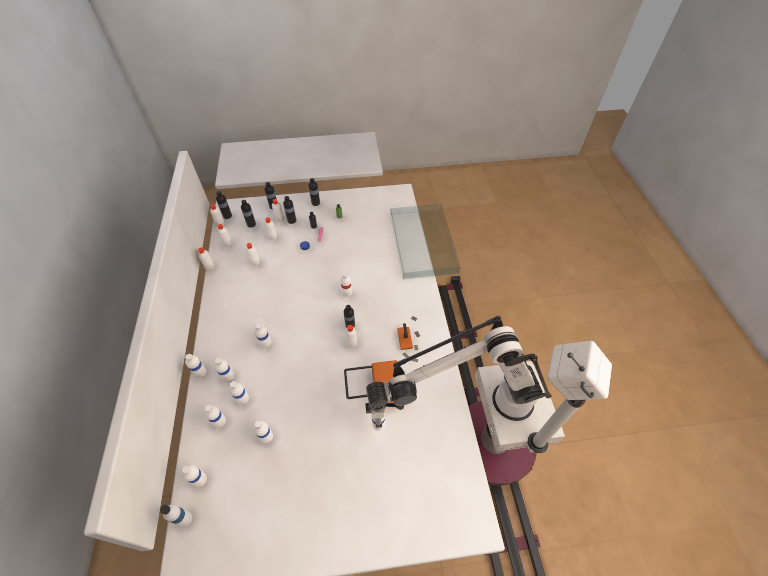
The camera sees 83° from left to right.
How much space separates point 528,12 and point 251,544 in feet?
12.728

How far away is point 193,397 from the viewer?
6.951ft

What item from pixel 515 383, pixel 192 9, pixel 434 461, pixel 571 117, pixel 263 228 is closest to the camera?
pixel 515 383

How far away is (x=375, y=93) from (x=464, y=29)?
843 mm

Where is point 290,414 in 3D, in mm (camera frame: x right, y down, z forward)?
(-442, 598, 2068)

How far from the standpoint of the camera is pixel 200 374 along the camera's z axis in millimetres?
2159

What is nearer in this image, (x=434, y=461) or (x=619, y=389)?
(x=434, y=461)

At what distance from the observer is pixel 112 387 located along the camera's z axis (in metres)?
2.738

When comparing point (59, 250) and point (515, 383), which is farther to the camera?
point (59, 250)

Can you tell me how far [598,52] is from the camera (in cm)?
367.0

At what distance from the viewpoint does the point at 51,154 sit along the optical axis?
2.383m

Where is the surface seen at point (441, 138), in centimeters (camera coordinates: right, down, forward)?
(54.5, -141.6, 414.1)

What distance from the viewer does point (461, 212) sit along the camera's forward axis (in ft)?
13.100

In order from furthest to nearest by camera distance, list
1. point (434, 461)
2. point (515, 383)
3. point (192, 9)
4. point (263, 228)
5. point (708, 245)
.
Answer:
point (708, 245) > point (192, 9) > point (263, 228) > point (434, 461) > point (515, 383)

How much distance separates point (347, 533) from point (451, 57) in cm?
343.8

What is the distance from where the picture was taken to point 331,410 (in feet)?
6.822

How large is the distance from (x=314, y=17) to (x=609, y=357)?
3240 mm

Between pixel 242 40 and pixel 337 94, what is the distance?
2.665ft

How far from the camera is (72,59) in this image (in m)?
2.673

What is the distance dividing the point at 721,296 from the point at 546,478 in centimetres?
211.4

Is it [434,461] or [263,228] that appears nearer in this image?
[434,461]

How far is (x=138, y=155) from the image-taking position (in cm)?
343.1

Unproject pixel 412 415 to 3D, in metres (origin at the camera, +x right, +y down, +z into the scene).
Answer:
(0.135, 0.602, 2.064)
